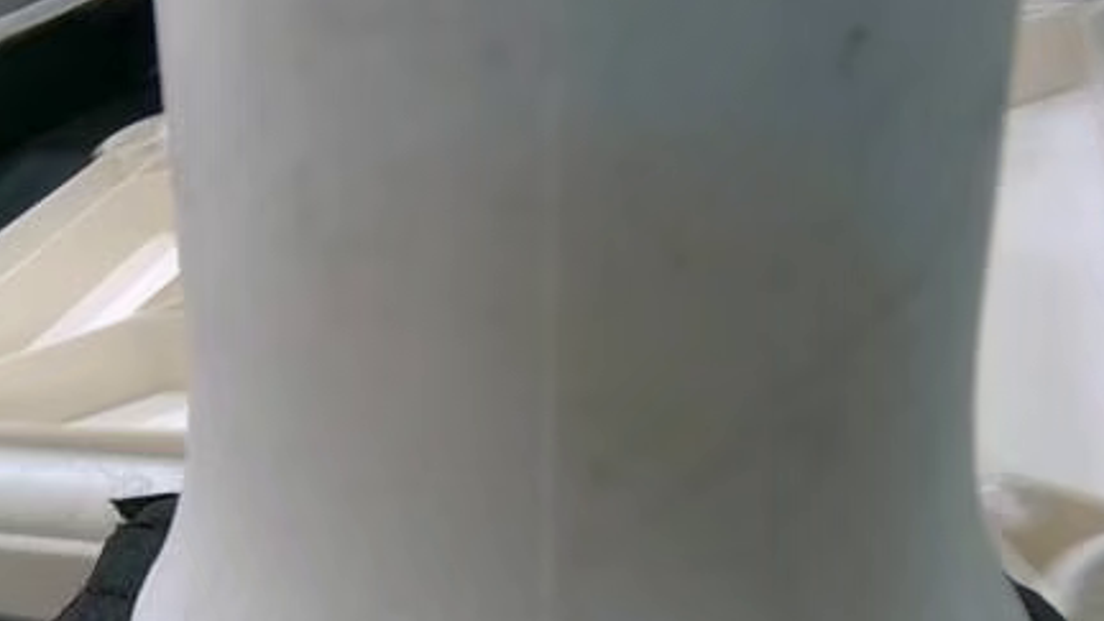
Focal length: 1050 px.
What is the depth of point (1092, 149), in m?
0.342
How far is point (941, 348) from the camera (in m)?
0.061
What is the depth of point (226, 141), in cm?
6.1
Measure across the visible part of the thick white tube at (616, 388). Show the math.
Physical span ~ 4.8 cm
Edge pixels: (195, 388), (969, 388)
Span in the image = 969 - 195 = 774 px
